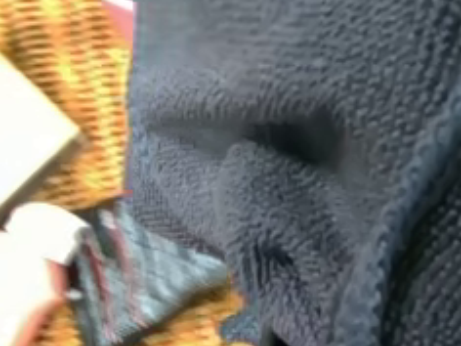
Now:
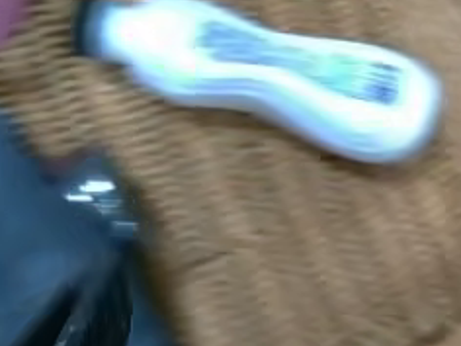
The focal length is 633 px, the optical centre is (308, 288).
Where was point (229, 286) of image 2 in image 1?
hidden
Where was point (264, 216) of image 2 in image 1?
hidden
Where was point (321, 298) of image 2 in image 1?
out of view
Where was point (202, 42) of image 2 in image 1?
hidden
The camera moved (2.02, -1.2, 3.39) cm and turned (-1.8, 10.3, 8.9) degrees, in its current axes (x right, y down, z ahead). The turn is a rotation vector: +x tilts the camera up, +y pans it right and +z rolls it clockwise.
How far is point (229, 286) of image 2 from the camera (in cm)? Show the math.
Match in image 1: hidden, so can't triangulate
Depth ≈ 27.1 cm
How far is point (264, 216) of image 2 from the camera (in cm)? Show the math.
Match in image 1: hidden, so can't triangulate
Depth ≈ 27.9 cm
